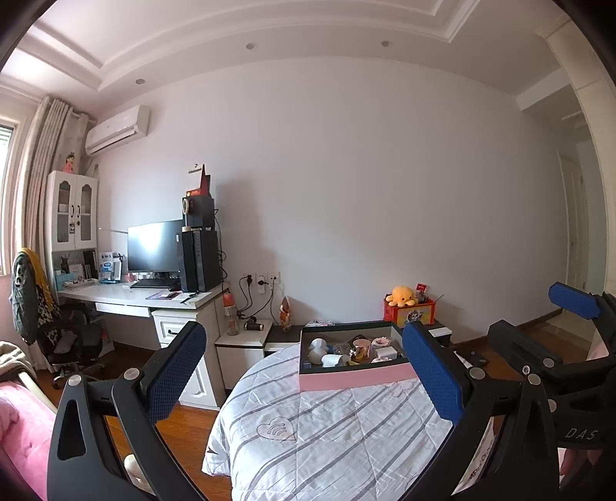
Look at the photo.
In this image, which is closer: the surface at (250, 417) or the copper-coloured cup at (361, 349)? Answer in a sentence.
Comparing the surface at (250, 417) and the copper-coloured cup at (361, 349), the smaller distance from the camera belongs to the surface at (250, 417).
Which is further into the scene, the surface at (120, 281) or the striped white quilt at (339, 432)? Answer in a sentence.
When the surface at (120, 281) and the striped white quilt at (339, 432) are compared by camera distance, the farther is the surface at (120, 281).
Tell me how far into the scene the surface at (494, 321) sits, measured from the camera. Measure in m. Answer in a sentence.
The camera sees the surface at (494, 321) at a depth of 1.58 metres.
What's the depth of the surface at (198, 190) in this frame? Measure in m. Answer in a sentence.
From where the picture was taken, the surface at (198, 190) is about 1.33 metres away.
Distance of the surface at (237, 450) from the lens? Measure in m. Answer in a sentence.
The photo places the surface at (237, 450) at a depth of 0.27 metres.
